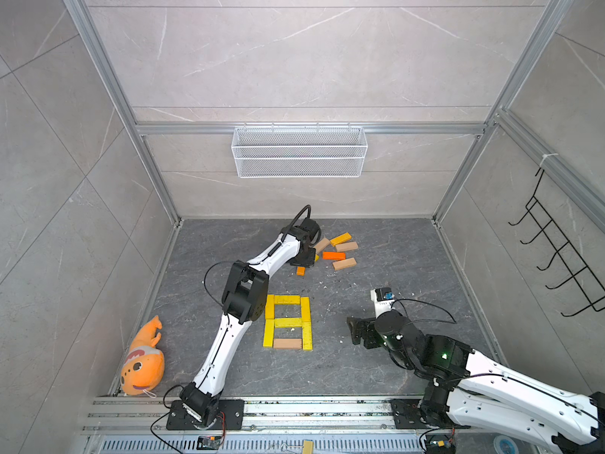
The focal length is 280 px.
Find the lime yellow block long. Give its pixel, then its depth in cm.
(290, 322), 91.3 cm
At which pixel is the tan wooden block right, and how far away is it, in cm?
(278, 343), 86.9 cm
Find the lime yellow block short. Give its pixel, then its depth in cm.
(305, 301), 96.0 cm
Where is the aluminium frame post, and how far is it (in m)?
(106, 64), 0.779 m
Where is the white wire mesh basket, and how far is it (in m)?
(257, 156), 0.898 m
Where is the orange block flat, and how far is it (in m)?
(325, 255), 1.091 m
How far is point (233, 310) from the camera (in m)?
0.654
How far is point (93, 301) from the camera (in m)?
0.780
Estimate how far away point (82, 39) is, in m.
0.725
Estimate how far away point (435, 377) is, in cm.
51.3
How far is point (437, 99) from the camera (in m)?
0.880
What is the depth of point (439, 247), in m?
1.145
